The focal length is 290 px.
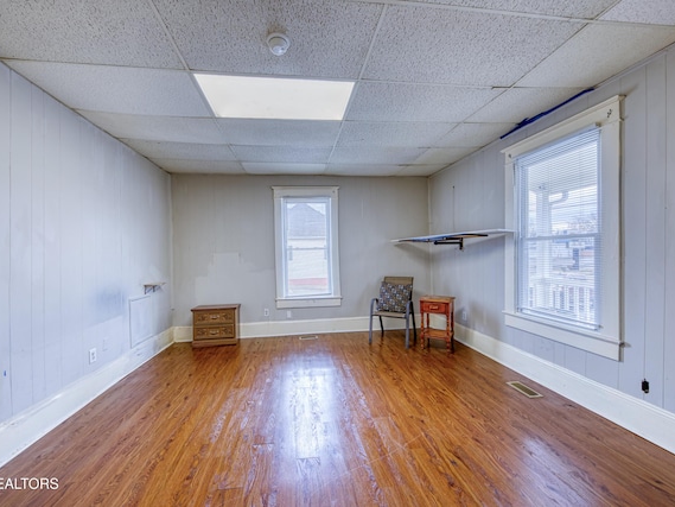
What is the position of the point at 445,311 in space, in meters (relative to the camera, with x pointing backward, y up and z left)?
(-3.68, -0.72, -1.33)

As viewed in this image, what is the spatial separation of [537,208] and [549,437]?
6.21ft

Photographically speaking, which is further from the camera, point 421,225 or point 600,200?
point 421,225

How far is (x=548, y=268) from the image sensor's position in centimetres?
271

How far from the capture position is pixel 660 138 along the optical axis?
74.4 inches

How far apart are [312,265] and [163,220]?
2.18m

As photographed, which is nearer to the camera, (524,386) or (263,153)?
(524,386)

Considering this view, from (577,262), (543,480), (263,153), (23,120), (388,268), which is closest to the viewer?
(543,480)

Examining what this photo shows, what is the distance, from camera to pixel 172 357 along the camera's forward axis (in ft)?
11.6

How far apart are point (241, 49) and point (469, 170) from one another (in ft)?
9.99

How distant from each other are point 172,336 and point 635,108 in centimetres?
532

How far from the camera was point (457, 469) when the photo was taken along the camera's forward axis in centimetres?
167

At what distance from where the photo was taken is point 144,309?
3421 millimetres

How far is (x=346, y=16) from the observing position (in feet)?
4.91

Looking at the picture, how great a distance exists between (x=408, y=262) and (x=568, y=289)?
2366 mm

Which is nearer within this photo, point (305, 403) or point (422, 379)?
point (305, 403)

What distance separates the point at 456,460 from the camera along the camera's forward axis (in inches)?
68.6

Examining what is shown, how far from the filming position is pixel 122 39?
5.25 feet

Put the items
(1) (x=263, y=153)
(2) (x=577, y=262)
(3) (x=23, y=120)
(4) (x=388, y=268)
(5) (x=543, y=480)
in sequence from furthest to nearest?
(4) (x=388, y=268) → (1) (x=263, y=153) → (2) (x=577, y=262) → (3) (x=23, y=120) → (5) (x=543, y=480)

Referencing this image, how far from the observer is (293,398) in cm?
251

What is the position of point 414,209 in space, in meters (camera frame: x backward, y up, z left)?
(-4.79, 0.71, -1.24)

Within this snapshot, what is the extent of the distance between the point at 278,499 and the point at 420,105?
2791mm

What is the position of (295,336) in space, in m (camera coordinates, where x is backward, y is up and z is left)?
(-4.34, -1.23, 0.62)
